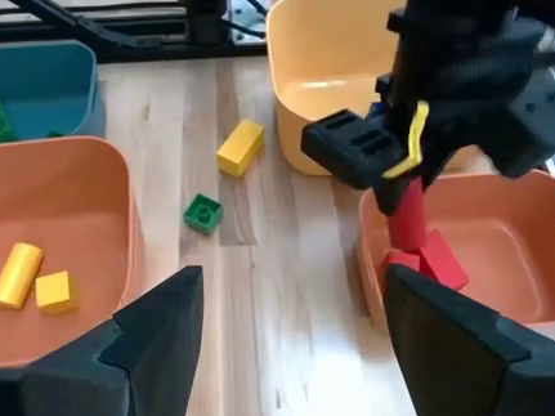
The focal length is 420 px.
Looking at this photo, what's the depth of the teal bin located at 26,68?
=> 486mm.
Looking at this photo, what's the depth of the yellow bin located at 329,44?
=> 521mm.
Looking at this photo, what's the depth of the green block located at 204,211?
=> 445mm.
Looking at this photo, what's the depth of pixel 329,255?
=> 447mm.
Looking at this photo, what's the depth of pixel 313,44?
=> 516mm.
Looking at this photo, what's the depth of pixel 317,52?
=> 528mm.
